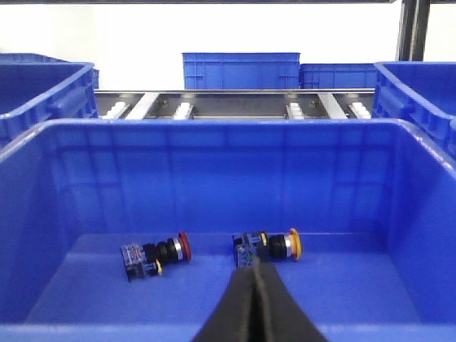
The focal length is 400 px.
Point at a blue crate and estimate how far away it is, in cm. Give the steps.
Pixel: (208, 71)
Edge pixels: (184, 71), (298, 71)
Apparent size = 298 - 184 = 114 px
Physical size ≈ 42.2 cm
Distance = focal length * physical size / apparent size = 400 * 42.2 / 114 = 148.1 cm
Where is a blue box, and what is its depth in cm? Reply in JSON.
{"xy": [400, 277], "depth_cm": 46.3}
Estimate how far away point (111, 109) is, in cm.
106.2
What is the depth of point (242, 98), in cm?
113.9
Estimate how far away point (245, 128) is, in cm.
46.8
